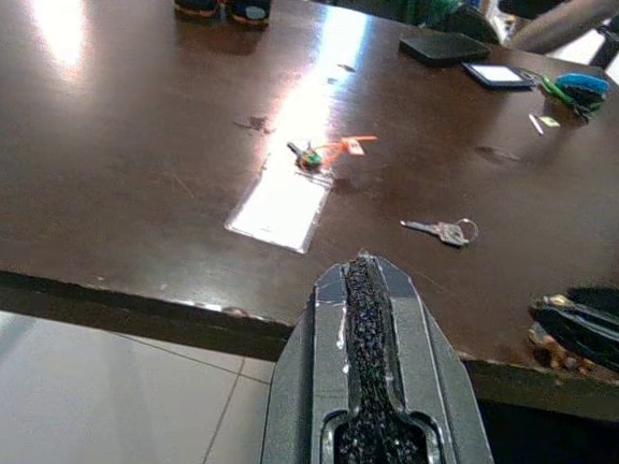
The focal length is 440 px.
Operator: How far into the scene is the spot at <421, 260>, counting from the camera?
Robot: 337 mm
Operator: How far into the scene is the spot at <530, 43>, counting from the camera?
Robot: 1137 mm
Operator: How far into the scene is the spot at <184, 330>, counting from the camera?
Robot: 276 mm
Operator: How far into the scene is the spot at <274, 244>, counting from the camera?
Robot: 319 mm
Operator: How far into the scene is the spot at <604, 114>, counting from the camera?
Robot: 668 mm
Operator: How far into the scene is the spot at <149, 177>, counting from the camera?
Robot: 348 mm
